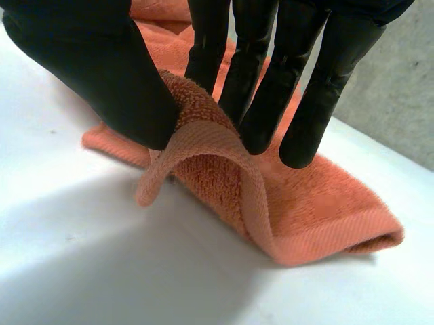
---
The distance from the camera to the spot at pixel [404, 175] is 41.0 centimetres.
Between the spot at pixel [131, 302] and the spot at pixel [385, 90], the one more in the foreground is the spot at pixel [131, 302].
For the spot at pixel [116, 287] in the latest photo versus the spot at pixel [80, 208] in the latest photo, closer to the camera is the spot at pixel [116, 287] in the latest photo.
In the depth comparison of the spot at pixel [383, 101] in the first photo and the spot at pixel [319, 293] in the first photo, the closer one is the spot at pixel [319, 293] in the first photo.
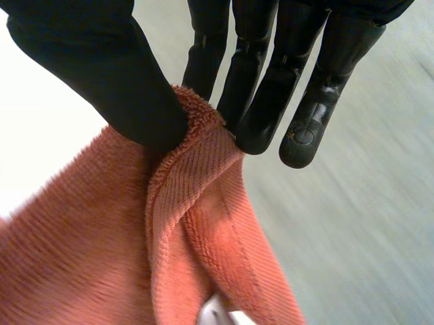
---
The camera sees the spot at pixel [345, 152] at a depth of 56.0 centimetres.
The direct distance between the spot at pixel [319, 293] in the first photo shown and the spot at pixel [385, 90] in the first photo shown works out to 48.7 centimetres.
